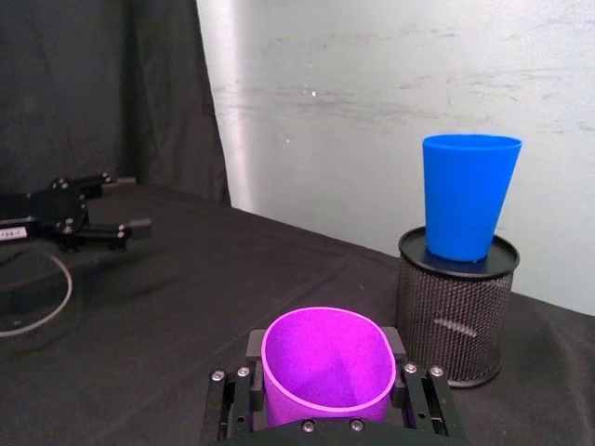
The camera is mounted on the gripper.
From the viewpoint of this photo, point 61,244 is 12.7 inches away.
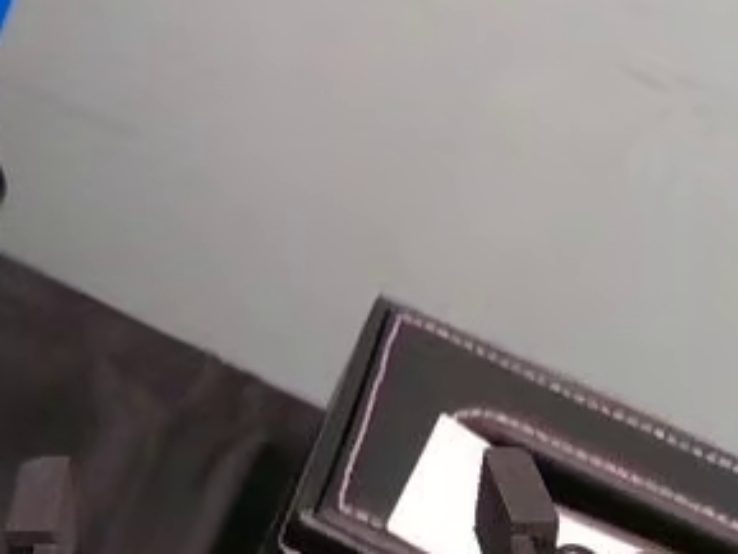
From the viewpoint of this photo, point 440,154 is 28.1 inches away.
